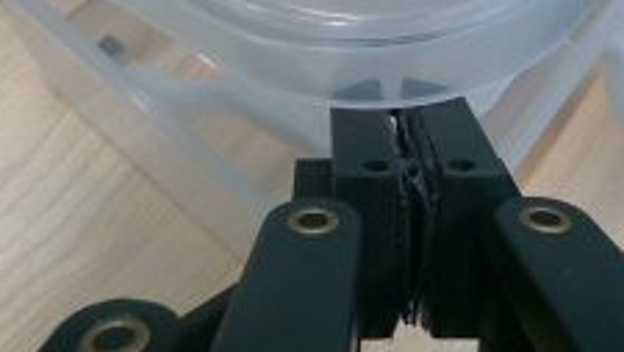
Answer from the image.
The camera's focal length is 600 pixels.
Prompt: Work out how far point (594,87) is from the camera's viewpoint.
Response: 28.9 cm.

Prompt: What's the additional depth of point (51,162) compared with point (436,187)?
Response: 16.1 cm.

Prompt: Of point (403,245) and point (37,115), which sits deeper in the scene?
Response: Point (37,115).

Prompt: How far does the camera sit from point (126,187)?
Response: 24.7 cm.

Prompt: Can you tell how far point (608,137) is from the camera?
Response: 28.0 cm.

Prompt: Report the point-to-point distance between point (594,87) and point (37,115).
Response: 25.7 cm.

